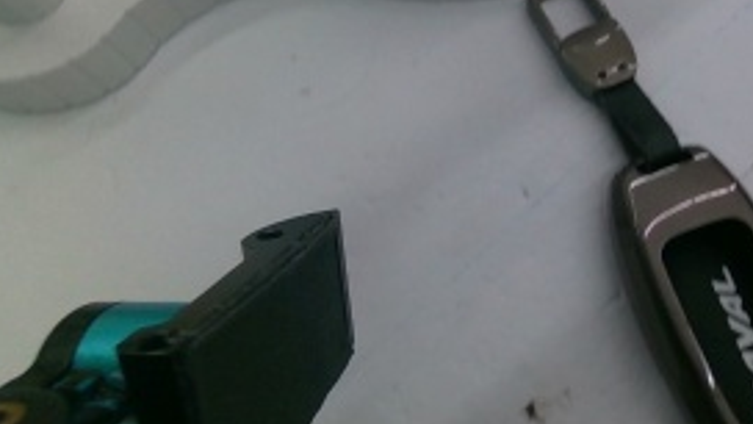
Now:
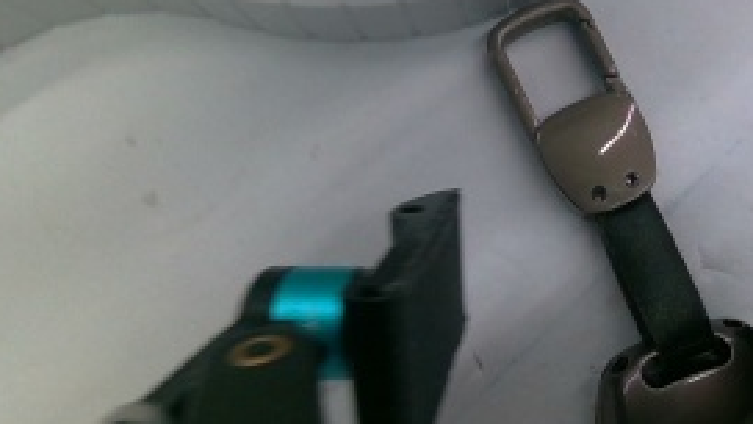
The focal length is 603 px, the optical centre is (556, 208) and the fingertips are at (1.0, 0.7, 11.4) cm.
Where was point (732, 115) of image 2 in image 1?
[683, 44]
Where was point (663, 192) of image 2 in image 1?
[642, 84]
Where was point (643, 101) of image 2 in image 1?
[626, 28]
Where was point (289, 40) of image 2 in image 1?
[401, 0]
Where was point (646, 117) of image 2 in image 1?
[628, 35]
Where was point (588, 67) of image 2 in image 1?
[591, 14]
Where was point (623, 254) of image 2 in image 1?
[621, 112]
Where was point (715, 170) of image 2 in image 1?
[676, 75]
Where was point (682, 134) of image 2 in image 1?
[652, 55]
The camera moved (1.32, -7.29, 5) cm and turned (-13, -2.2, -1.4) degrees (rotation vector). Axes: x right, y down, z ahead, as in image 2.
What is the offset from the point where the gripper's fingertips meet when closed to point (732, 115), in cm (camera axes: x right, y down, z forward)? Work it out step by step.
Match in image 1: (683, 44)
Lens distortion: small
Without the rotation = (683, 44) rotated by (13, 2.2, 1.4) degrees = (727, -114)
Parallax in y = -114 - 115 = -229 px
Pixels from centre = -114 - 208 = -322 px
Depth = (focal length * move down - pixels from centre * move ahead) / parallax = (603 * (-7.29) - (-322) * 5) / (-229) = (-4395.87 - (-1610)) / (-229) = -2785.87 / (-229) = 12.2 cm
Right of the camera = (x - centre x) * depth / focal length = (732 - 556) * 12.2 / 603 = 3.6 cm
Down from the camera = (y - centre y) * depth / focal length = (115 - 208) * 12.2 / 603 = -1.9 cm
From the fingertips = (right, down, depth) - fingertips = (3.6, -1.9, 12.2) - (1.0, 0.7, 11.4) = (2.6, -2.6, 0.8) cm
Would the fingertips close on that exact spot? no
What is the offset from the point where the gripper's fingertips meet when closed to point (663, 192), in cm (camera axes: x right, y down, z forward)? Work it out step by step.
Match in image 1: (642, 84)
Lens distortion: small
Without the rotation = (642, 84) rotated by (13, 2.2, 1.4) degrees = (679, -67)
Parallax in y = -67 - 192 = -259 px
Pixels from centre = -67 - 208 = -275 px
Depth = (focal length * move down - pixels from centre * move ahead) / parallax = (603 * (-7.29) - (-275) * 5) / (-259) = (-4395.87 - (-1375)) / (-259) = -3020.87 / (-259) = 11.7 cm
Right of the camera = (x - centre x) * depth / focal length = (663 - 556) * 11.7 / 603 = 2.1 cm
Down from the camera = (y - centre y) * depth / focal length = (192 - 208) * 11.7 / 603 = -0.3 cm
From the fingertips = (right, down, depth) - fingertips = (2.1, -0.3, 11.7) - (1.0, 0.7, 11.4) = (1.1, -1.0, 0.3) cm
Would the fingertips close on that exact spot? maybe
